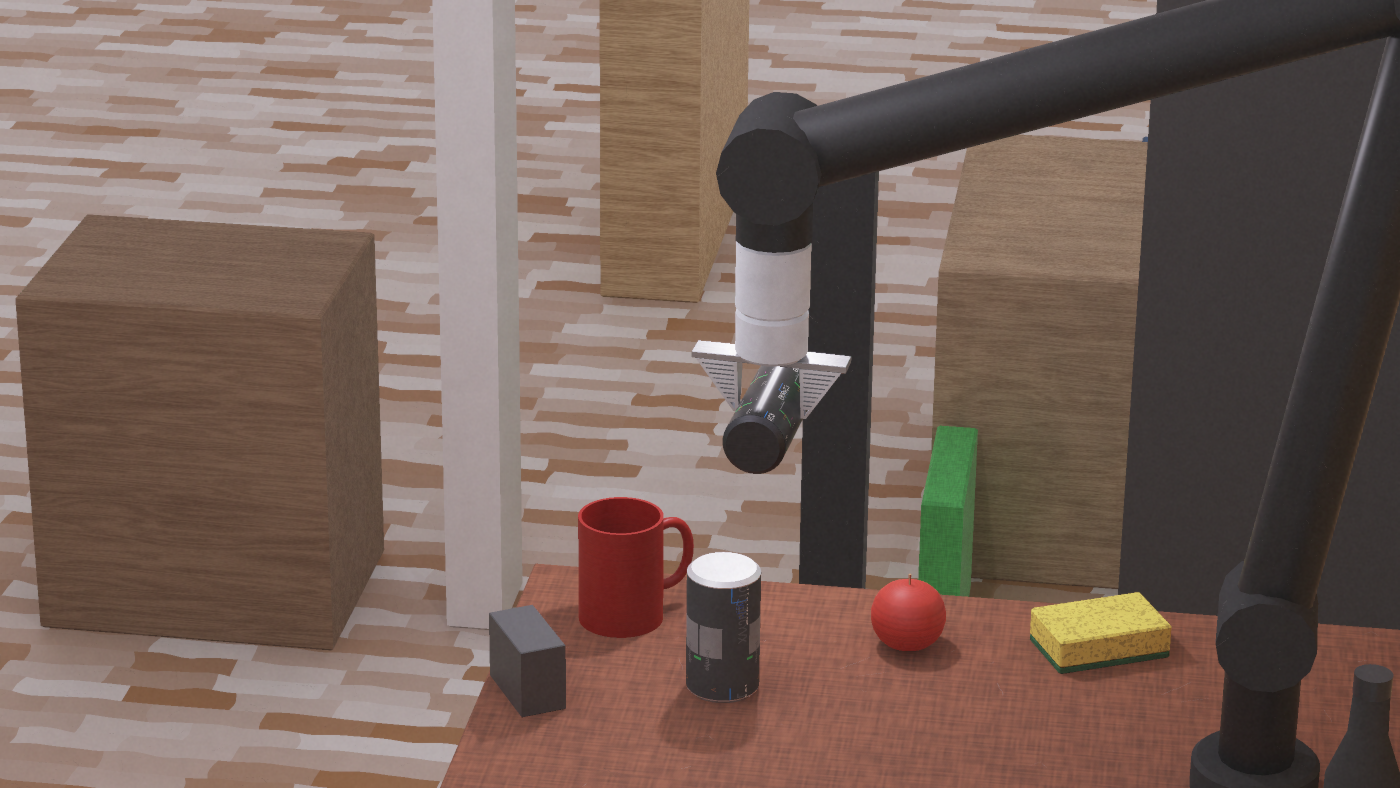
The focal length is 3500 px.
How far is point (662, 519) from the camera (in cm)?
322.5
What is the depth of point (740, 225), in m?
2.844
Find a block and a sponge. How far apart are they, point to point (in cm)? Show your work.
Block: at (527, 660), depth ≈ 308.0 cm
Sponge: at (1100, 633), depth ≈ 318.6 cm
Difference in the image plane ≈ 51.7 cm
Depth difference = 318.6 − 308.0 = 10.6 cm
Distance = √(difference in the image plane² + depth difference²) = √(51.7² + 10.6²) = 52.8 cm
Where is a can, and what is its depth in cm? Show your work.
Location: (723, 627)
Opposite edges: (723, 552), (723, 702)
Size in the image = 702 − 552 = 150 px
Actual size ≈ 13.4 cm
Distance = focal length × actual size / size in the image = 3500 × 13.4 / 150 = 312.7 cm
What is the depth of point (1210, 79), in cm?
272.4
